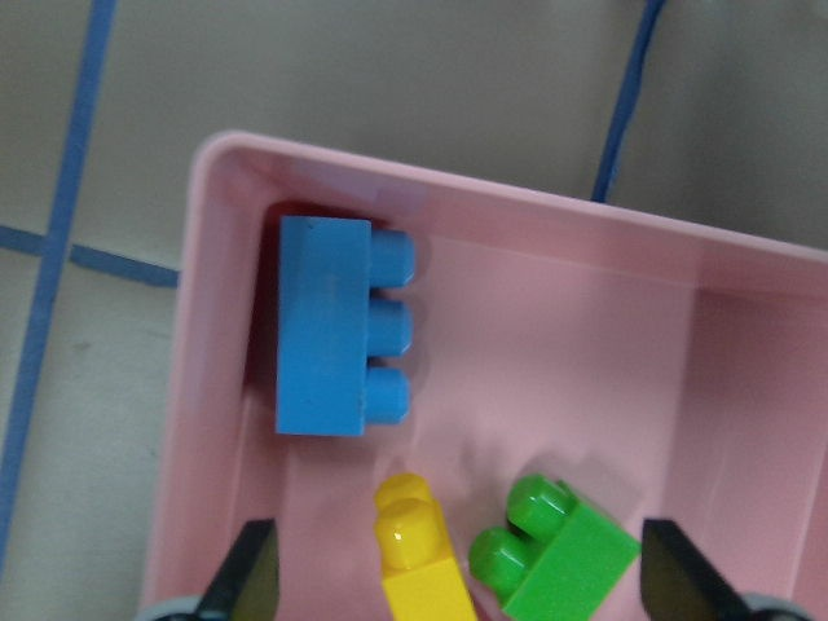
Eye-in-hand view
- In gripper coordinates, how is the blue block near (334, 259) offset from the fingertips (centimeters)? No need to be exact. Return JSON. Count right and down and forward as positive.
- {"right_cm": -5, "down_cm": -7, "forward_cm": 12}
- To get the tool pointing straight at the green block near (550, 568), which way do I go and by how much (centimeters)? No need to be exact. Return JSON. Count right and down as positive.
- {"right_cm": 6, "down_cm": 9}
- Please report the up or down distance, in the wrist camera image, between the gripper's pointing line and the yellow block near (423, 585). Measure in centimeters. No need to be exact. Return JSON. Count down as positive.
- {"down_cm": 7}
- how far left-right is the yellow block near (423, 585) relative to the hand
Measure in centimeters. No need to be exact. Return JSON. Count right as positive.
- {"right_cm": -1}
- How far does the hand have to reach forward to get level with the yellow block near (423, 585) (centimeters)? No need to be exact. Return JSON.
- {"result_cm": 10}
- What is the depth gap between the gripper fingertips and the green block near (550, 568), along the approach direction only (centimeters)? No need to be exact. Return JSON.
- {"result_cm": 14}
